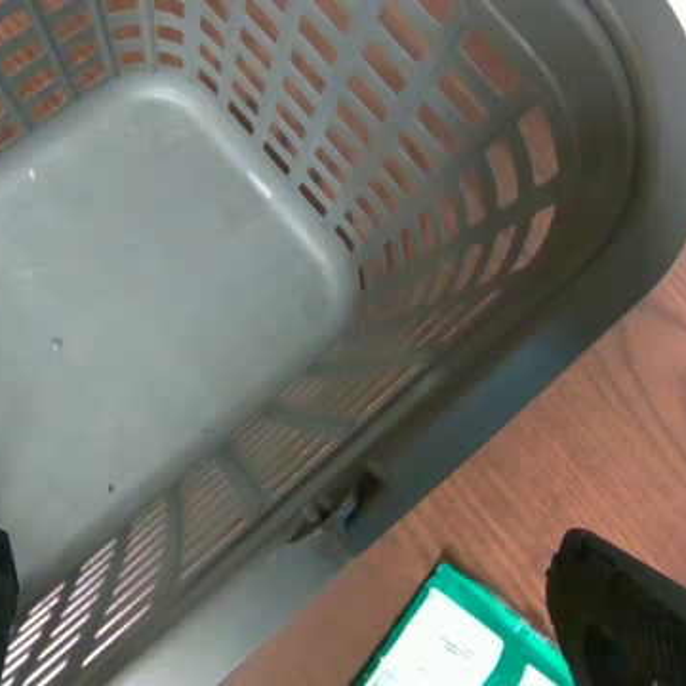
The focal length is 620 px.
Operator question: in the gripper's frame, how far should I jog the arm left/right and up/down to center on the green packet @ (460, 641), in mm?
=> Go 119 mm to the right and 284 mm down.
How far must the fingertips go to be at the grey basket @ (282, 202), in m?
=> 0.366 m.
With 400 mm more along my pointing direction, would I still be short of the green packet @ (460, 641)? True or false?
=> False
